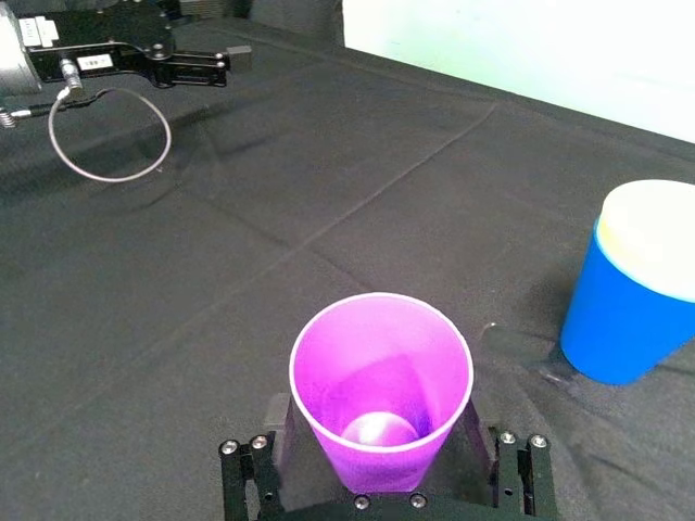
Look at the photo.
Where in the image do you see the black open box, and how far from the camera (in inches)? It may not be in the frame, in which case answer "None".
None
